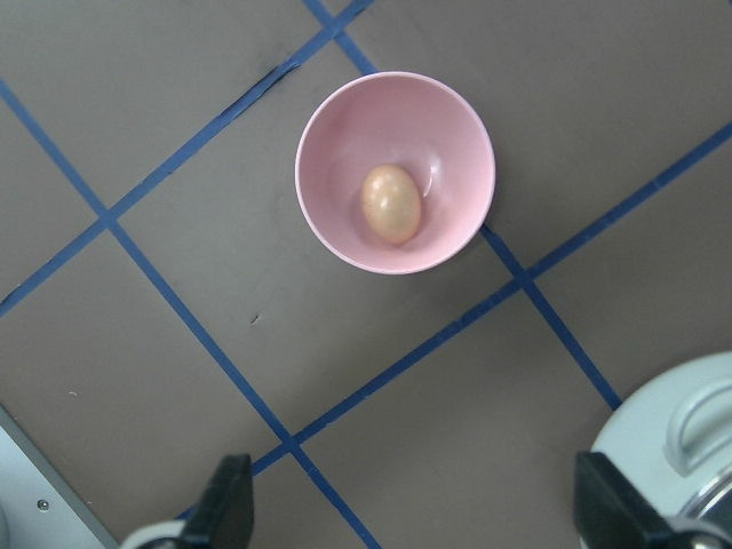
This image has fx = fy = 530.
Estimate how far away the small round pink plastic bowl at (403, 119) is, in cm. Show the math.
True span ~ 13.4 cm
Opposite edges: (395, 72), (395, 273)
Span in the image = 273 - 72 = 201 px
Depth = focal length * true span / span in the image = 530 * 13.4 / 201 = 35.3 cm
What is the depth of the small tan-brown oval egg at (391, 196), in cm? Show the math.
True span ~ 5.6 cm
Opposite edges: (391, 165), (391, 243)
Span in the image = 243 - 165 = 78 px
Depth = focal length * true span / span in the image = 530 * 5.6 / 78 = 38.1 cm
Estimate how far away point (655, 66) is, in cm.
38.6
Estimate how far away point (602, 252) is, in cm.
40.9
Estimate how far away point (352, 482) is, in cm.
45.2
